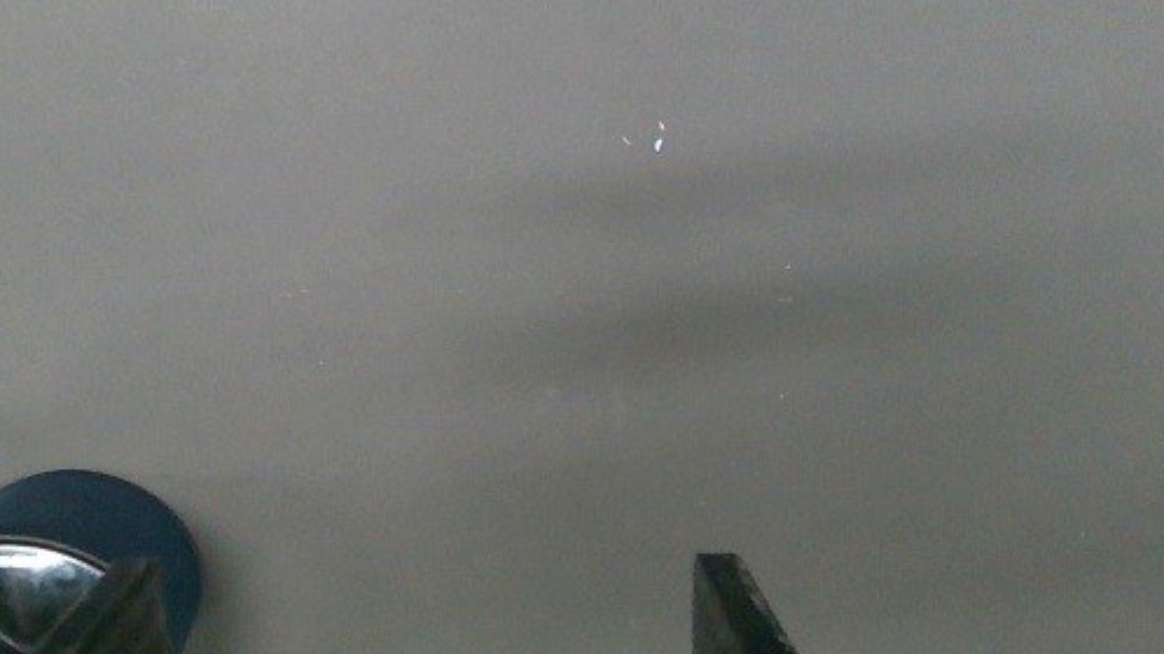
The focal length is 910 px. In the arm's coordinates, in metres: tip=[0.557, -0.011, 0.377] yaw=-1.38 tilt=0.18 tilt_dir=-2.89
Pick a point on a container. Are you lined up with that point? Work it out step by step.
Container: at (61, 554)
Spot straight below the gripper: (463, 206)
Gap right in the image ≈ -0.233 m
Gap up in the image ≈ -0.182 m
Image right, in the arm's axes = (cos(yaw), sin(yaw)) = (cos(-1.38), sin(-1.38)) = (0.190, -0.982)
Image up, in the arm's axes = (-sin(yaw), cos(yaw)) = (0.982, 0.190)
Move = gap right × image right + gap up × image up = -0.233 × (0.190, -0.982) + (-0.182) × (0.982, 0.190) = (-0.223, 0.194) m
Target = tip + move = (0.557, -0.011) + (-0.223, 0.194) = (0.334, 0.183) m
Distance to move = √((-0.223)² + 0.194²) = 0.296 m
Lined up (within 0.02 m)? 0.296 ≥ 0.02, so no
